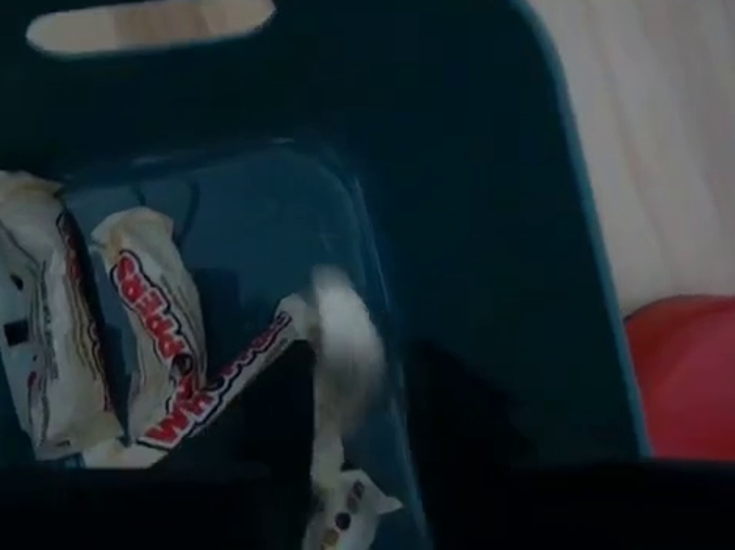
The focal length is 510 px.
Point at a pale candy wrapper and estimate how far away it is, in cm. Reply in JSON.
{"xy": [28, 255], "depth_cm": 13.0}
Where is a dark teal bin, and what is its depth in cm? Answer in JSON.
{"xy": [351, 138], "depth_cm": 15.7}
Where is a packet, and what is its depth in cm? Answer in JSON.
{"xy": [143, 261], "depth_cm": 13.5}
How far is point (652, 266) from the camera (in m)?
0.20
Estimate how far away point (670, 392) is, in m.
0.17
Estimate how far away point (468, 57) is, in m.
0.11
